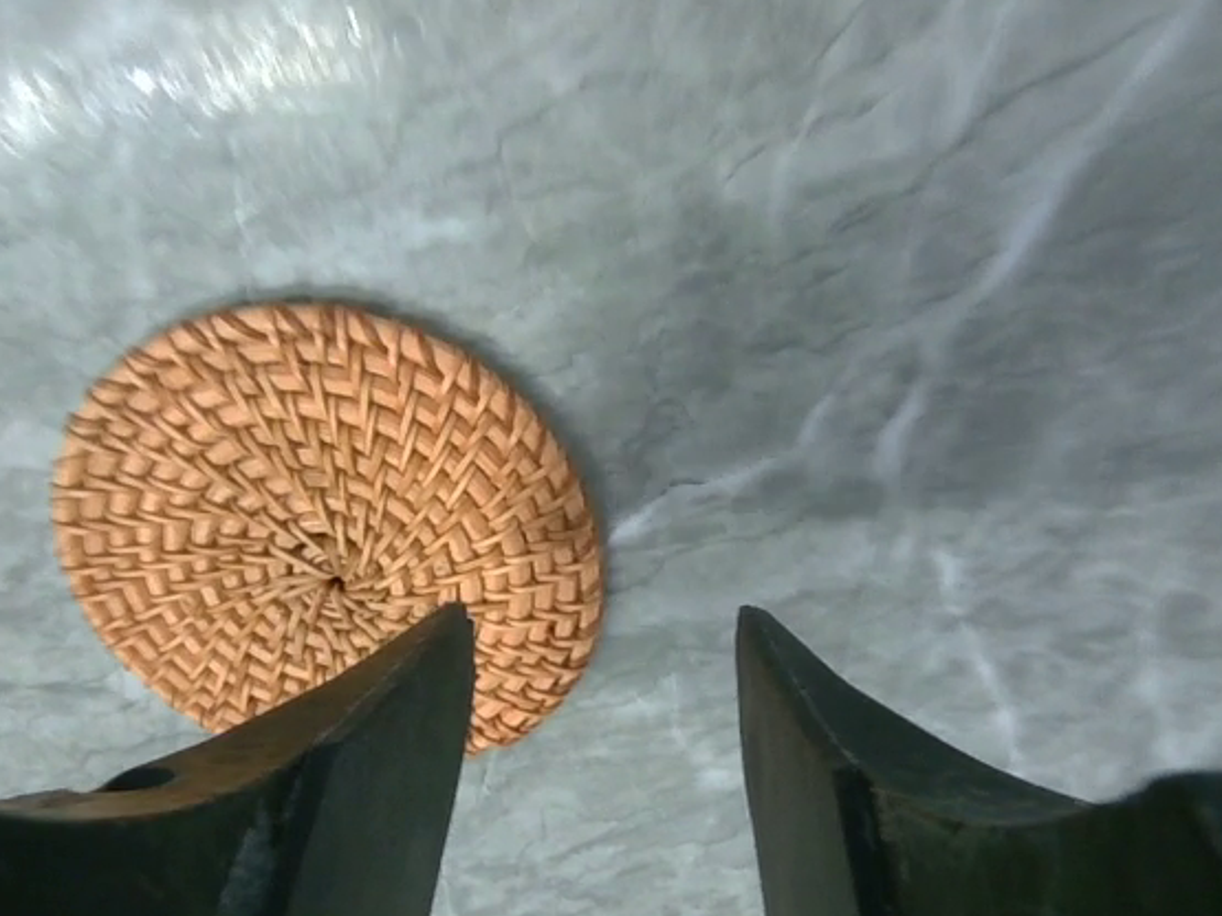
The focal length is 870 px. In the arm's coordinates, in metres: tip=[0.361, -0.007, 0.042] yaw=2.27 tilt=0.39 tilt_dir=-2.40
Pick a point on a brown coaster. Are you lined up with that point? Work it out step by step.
Brown coaster: pixel (287, 478)
Spot straight below the gripper: (608, 556)
Offset right in the picture ≈ -0.058 m
Offset up in the picture ≈ 0.018 m
Picture right, in the arm's axes = (cos(yaw), sin(yaw)) = (cos(2.27), sin(2.27)) = (-0.644, 0.765)
Picture up, in the arm's axes = (-sin(yaw), cos(yaw)) = (-0.765, -0.644)
Move = offset right × picture right + offset up × picture up = -0.058 × (-0.644, 0.765) + 0.018 × (-0.765, -0.644) = (0.024, -0.056) m
Goal = tip + move = (0.361, -0.007) + (0.024, -0.056) = (0.385, -0.063) m
Length of the move = √(0.024² + (-0.056)²) = 0.061 m
Lined up (within 0.02 m)? 0.061 ≥ 0.02, so no
